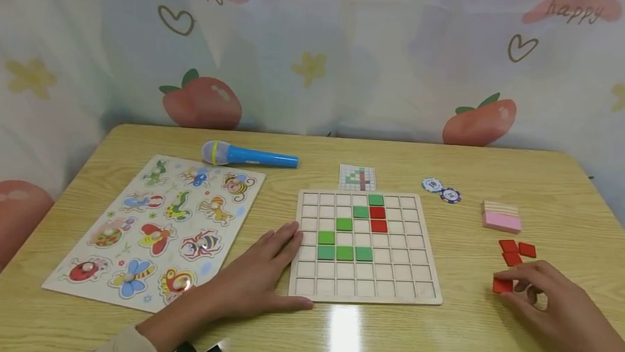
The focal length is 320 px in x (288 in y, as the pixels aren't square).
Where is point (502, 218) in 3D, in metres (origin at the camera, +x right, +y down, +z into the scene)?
(0.330, 0.083, 0.542)

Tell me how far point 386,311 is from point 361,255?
9.8 centimetres

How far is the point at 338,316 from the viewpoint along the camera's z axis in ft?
1.41

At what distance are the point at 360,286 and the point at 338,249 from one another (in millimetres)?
72

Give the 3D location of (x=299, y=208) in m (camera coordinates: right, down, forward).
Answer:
(-0.021, 0.064, 0.563)

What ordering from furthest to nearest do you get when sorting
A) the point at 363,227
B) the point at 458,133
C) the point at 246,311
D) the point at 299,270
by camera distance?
the point at 458,133
the point at 363,227
the point at 299,270
the point at 246,311

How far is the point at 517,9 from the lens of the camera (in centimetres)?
51.3

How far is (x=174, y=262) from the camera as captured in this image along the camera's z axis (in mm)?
484

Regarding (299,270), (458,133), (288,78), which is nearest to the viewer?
(299,270)

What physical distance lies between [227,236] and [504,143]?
64.4cm

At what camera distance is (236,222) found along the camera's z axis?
21.17 inches

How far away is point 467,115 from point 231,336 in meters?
0.63

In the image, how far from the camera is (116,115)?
70.7 cm

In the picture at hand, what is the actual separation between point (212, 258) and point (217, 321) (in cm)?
11.3

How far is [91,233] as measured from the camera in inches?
20.42

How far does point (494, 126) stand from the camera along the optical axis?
27.62 inches

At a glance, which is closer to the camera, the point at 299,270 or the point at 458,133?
the point at 299,270

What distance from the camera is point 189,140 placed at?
27.76 inches

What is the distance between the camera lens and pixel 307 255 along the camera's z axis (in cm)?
49.6

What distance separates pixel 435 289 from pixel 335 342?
17.0 centimetres

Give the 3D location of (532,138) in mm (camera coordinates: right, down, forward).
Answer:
(488, -94, 696)

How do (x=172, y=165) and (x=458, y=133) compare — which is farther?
(x=458, y=133)

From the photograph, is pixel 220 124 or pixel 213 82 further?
pixel 220 124
